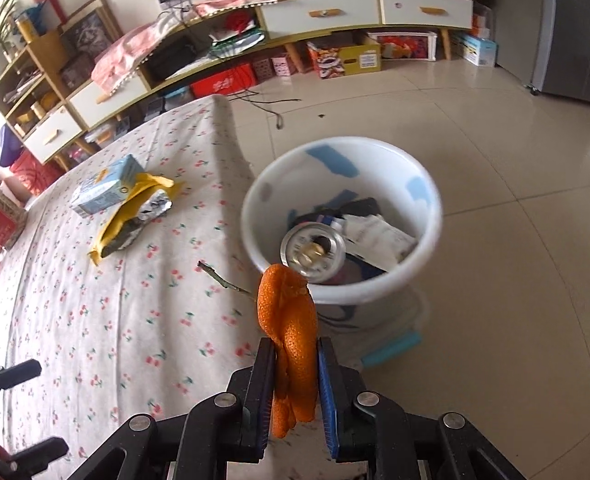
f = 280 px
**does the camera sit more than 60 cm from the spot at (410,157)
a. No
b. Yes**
a.

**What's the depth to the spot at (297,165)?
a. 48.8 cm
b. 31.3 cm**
b.

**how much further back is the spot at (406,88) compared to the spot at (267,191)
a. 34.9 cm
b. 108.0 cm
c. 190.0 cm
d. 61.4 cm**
d.

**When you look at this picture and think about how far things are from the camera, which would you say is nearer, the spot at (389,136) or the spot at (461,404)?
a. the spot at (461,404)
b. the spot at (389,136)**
a.

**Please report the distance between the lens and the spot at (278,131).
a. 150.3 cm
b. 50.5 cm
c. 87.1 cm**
c.

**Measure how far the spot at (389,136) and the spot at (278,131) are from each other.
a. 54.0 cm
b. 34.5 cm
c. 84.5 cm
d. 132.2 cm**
b.

